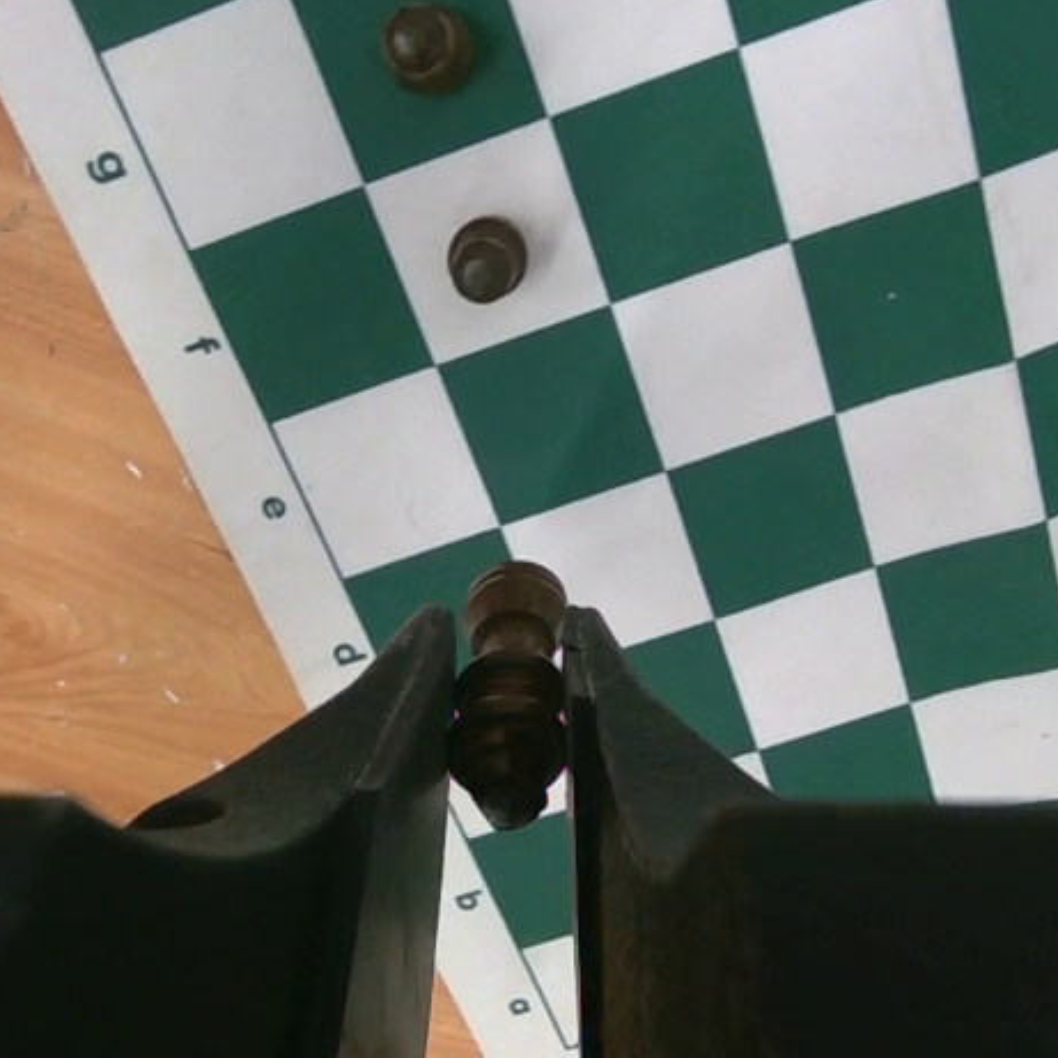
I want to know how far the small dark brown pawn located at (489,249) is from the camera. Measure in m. 0.184m
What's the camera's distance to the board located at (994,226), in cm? 19.3cm
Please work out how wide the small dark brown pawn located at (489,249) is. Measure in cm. 1.5cm
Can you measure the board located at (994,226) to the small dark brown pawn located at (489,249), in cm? 9.9cm
